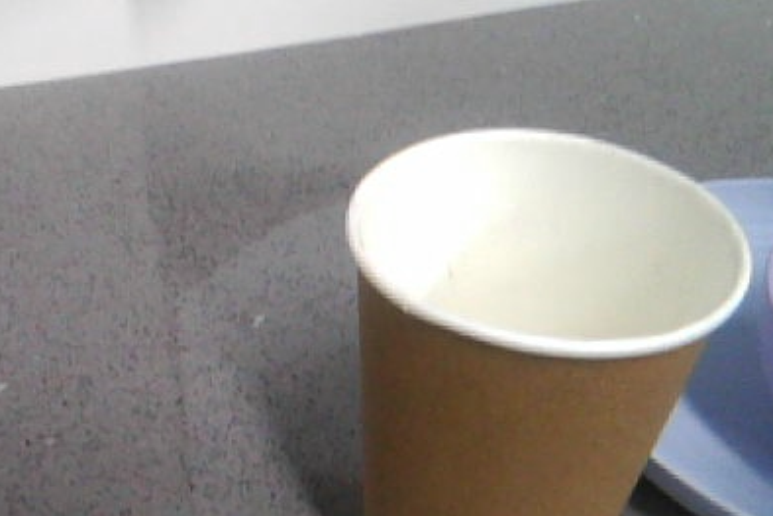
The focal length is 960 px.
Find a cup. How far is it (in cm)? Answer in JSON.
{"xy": [548, 275], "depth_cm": 25.6}
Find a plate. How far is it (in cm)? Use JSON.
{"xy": [726, 460], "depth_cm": 31.4}
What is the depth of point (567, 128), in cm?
48.5
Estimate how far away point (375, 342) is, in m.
0.22
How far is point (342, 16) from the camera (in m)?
0.59
